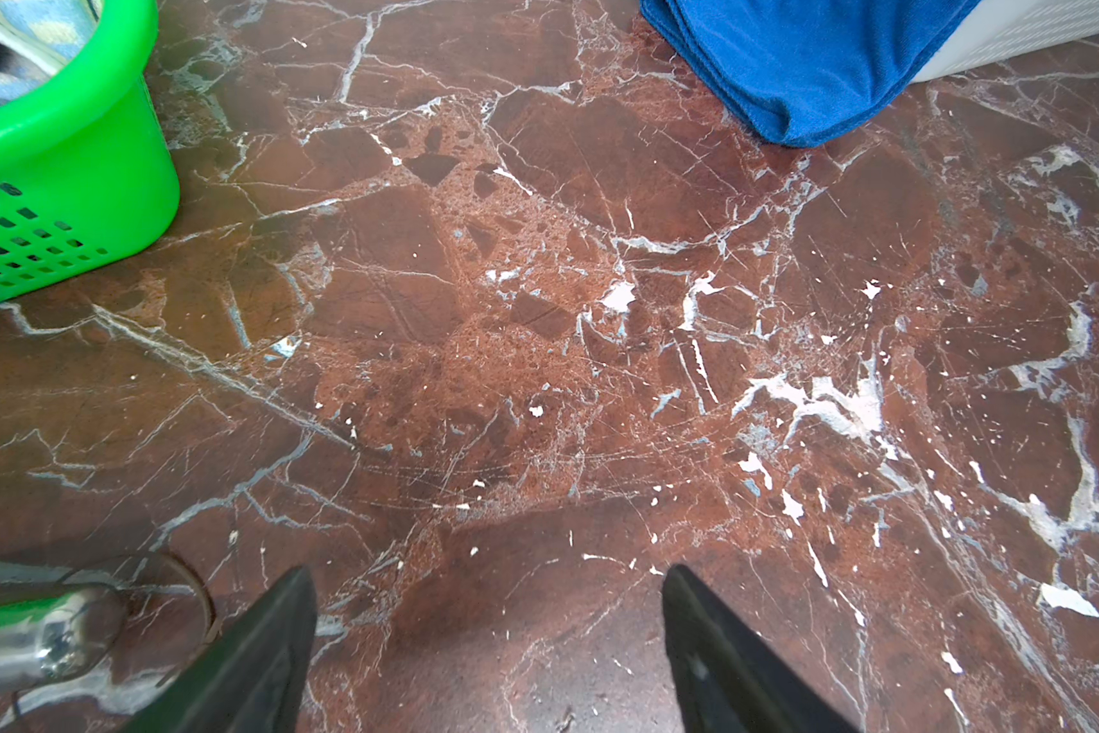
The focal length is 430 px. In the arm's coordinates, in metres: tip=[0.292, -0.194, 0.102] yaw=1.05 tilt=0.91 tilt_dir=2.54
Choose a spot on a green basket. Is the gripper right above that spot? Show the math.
Green basket: pixel (22, 196)
Spot straight below the gripper: (459, 580)
Error right in the picture ≈ -0.161 m
Error up in the picture ≈ 0.115 m
Picture right, in the arm's axes = (cos(yaw), sin(yaw)) = (cos(1.05), sin(1.05)) = (0.498, 0.867)
Picture up, in the arm's axes = (-sin(yaw), cos(yaw)) = (-0.867, 0.498)
Move = error right * picture right + error up * picture up = -0.161 * (0.498, 0.867) + 0.115 * (-0.867, 0.498) = (-0.180, -0.082) m
Goal = tip + move = (0.292, -0.194) + (-0.180, -0.082) = (0.112, -0.276) m
Length of the move = sqrt((-0.180)^2 + (-0.082)^2) = 0.198 m
Lined up (within 0.02 m)? 0.198 >= 0.02, so no
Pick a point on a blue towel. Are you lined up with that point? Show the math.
Blue towel: pixel (805, 40)
Spot straight below the gripper: (459, 580)
Error right in the picture ≈ 0.232 m
Error up in the picture ≈ 0.314 m
Picture right, in the arm's axes = (cos(yaw), sin(yaw)) = (cos(1.05), sin(1.05)) = (0.498, 0.867)
Picture up, in the arm's axes = (-sin(yaw), cos(yaw)) = (-0.867, 0.498)
Move = error right * picture right + error up * picture up = 0.232 * (0.498, 0.867) + 0.314 * (-0.867, 0.498) = (-0.157, 0.358) m
Goal = tip + move = (0.292, -0.194) + (-0.157, 0.358) = (0.135, 0.164) m
Length of the move = sqrt((-0.157)^2 + 0.358^2) = 0.391 m
Lined up (within 0.02 m)? 0.391 >= 0.02, so no
